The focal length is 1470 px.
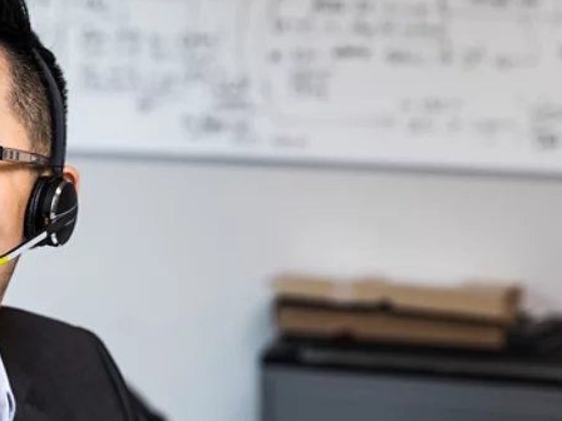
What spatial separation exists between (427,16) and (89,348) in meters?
2.14

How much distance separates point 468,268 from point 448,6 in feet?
2.05

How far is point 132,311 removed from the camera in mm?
3691

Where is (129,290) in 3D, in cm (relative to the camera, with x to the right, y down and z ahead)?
(-38, 20, 368)

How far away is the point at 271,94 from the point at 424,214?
468mm

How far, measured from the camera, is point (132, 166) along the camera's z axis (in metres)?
3.62

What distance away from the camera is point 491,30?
11.3ft

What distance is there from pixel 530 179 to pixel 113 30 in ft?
3.50

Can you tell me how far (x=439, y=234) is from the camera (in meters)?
3.53

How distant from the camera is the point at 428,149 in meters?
3.50

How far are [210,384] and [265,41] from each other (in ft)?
2.85

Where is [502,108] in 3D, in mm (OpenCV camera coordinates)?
(517, -239, 3451)

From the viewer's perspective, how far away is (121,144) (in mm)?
3613

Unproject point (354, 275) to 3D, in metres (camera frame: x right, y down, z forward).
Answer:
(0.18, 0.16, 3.58)

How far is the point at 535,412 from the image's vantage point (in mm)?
3213

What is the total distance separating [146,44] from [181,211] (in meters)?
0.42

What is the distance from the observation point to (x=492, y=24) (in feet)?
11.3

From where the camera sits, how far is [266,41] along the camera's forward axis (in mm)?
3525
